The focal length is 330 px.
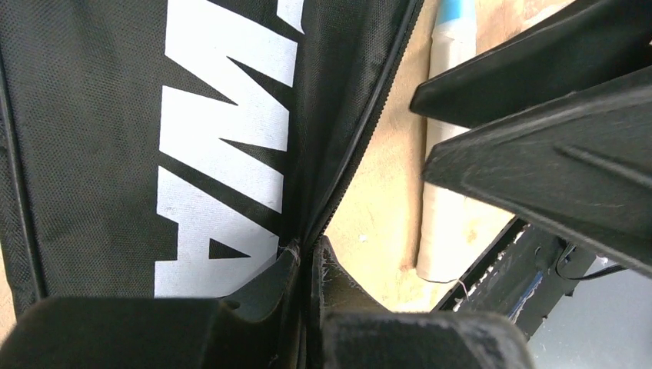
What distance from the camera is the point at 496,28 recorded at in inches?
9.35

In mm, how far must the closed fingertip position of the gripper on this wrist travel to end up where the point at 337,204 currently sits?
27

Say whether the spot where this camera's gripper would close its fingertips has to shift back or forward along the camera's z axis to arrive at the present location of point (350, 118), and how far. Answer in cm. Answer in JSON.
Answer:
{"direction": "back", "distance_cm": 1.8}

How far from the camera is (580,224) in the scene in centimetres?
9.8

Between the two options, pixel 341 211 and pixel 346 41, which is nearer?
pixel 346 41

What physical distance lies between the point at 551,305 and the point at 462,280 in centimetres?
14.6

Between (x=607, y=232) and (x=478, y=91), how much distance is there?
72 mm

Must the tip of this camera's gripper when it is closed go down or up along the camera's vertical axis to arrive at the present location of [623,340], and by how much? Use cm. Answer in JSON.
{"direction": "down", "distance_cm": 18.8}

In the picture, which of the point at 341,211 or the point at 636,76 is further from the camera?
the point at 341,211

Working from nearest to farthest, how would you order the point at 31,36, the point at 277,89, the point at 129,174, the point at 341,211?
the point at 31,36
the point at 129,174
the point at 277,89
the point at 341,211

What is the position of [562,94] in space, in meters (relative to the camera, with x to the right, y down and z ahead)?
(0.096, -0.039, 0.136)

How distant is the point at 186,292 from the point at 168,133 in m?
0.07

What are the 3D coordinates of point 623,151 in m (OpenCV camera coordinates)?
(0.076, -0.010, 0.085)

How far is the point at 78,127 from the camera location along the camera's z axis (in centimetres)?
12.2

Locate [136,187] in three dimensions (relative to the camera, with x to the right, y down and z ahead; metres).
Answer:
(-0.081, 0.000, 0.136)

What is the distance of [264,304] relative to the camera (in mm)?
75

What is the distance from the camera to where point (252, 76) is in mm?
149

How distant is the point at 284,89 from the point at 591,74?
0.422 feet

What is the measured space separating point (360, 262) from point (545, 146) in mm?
144

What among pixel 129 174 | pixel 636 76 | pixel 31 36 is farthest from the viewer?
pixel 129 174

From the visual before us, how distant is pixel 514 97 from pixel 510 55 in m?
0.02

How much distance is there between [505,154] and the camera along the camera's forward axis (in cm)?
9.2

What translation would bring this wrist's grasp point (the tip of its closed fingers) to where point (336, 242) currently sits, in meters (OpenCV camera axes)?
(0.011, 0.008, 0.053)

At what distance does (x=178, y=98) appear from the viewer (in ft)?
0.45

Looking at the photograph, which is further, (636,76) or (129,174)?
(129,174)

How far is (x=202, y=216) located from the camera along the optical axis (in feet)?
0.50

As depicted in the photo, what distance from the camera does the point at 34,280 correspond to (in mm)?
122
